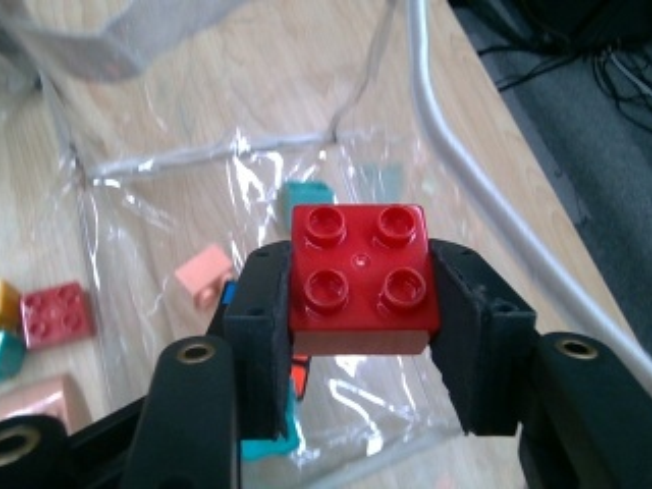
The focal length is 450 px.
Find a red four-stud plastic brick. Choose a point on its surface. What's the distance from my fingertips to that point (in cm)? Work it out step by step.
Where the fingertips would meet: pixel (358, 270), depth ≈ 11.2 cm
Red four-stud plastic brick: pixel (361, 278), depth ≈ 9.4 cm
Forward = object depth - fingertip depth = 9.4 - 11.2 = -1.8 cm
Right of the fingertips ≈ -0.1 cm
Down from the fingertips ≈ 0.1 cm
Distance = √(forward² + right² + down²) = √((-1.8)² + (-0.1)² + 0.1²) = 1.8 cm
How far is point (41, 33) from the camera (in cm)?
14.3
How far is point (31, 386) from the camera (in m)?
0.24
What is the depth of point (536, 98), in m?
1.40
